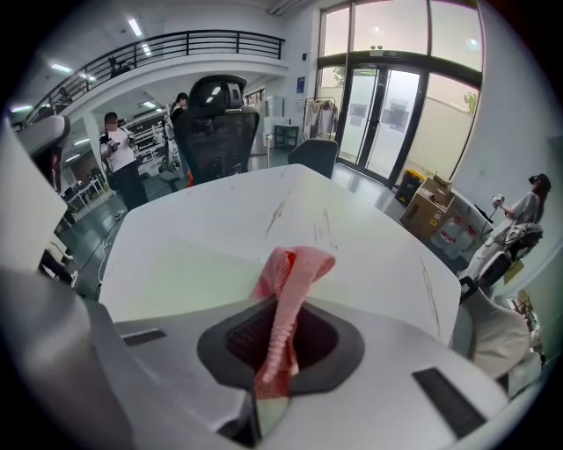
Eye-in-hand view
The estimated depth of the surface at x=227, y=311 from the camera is 6.1 inches.
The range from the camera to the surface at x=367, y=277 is 7.7 inches.
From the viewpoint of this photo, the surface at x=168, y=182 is 24.8 inches away.
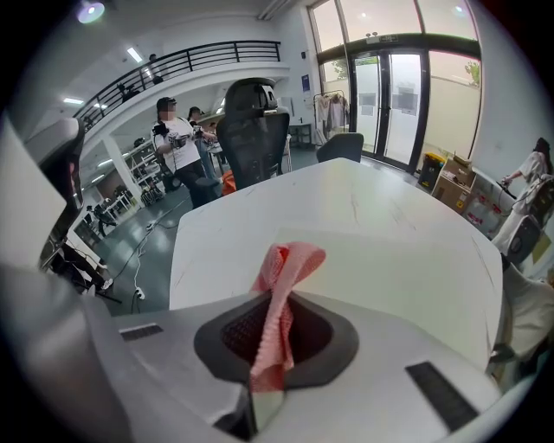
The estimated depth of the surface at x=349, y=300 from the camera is 6.0 inches.
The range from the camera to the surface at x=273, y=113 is 20.4 inches.
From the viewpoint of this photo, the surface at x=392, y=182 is 13.4 inches away.
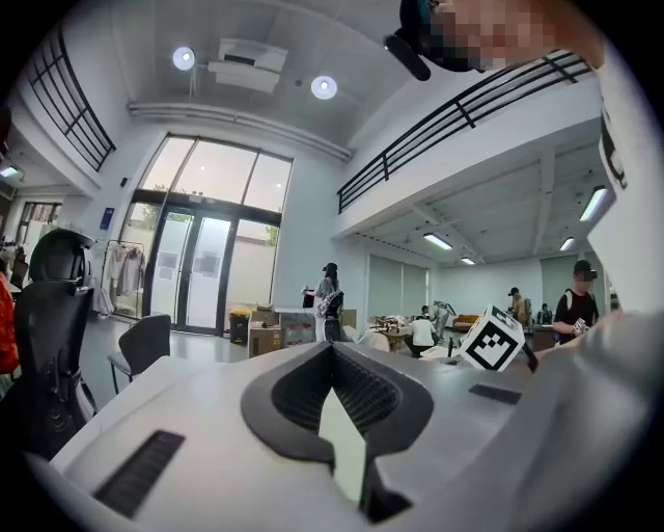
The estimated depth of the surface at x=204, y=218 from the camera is 106.7 inches.
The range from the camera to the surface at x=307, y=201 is 142.6 inches.
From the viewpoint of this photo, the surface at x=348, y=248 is 157.7 inches away.
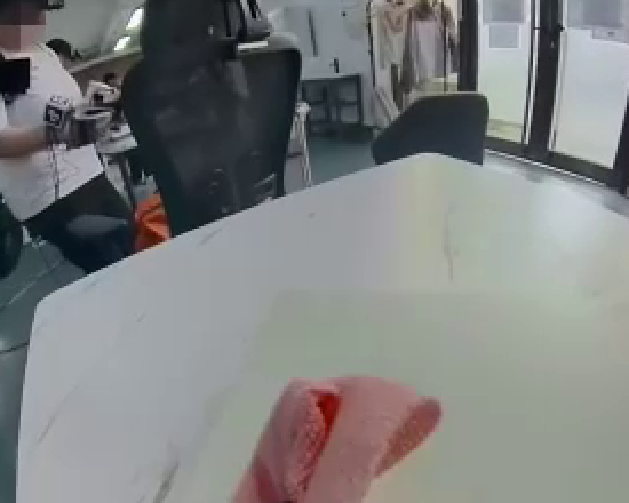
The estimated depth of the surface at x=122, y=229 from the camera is 32.2 inches.
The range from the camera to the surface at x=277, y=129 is 36.6 inches.
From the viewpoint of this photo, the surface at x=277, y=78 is 33.3 inches away.
